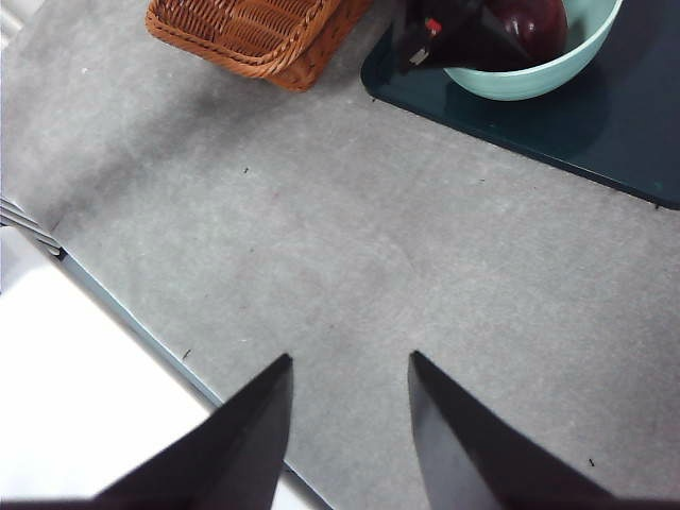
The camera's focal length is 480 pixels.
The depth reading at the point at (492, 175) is 0.327m.
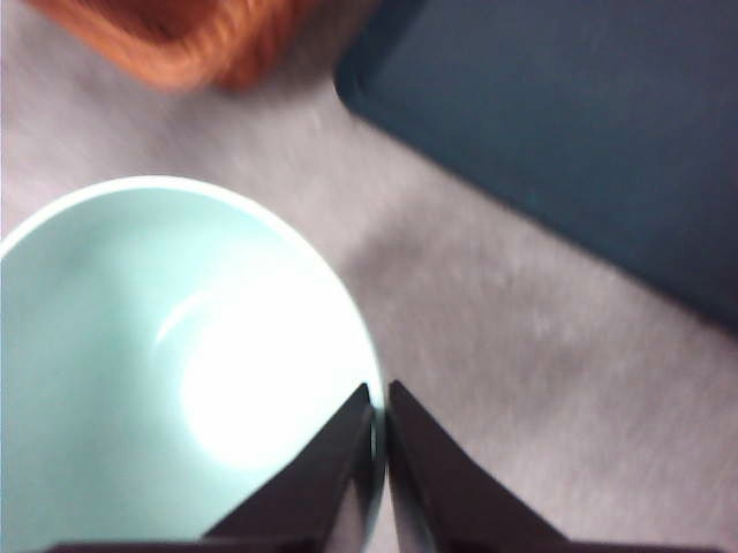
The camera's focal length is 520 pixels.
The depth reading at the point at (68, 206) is 0.134m.
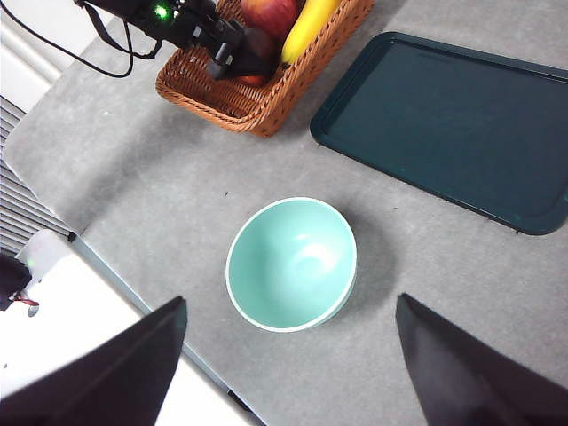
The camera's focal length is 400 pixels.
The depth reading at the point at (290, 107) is 0.480m.
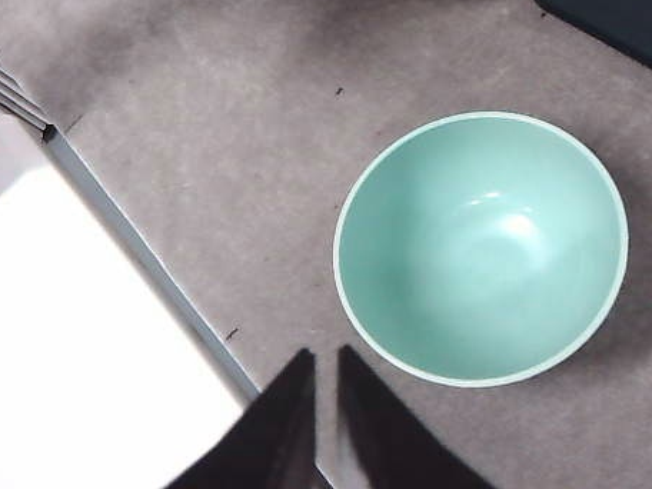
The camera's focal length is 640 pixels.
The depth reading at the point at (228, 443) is 0.087m.
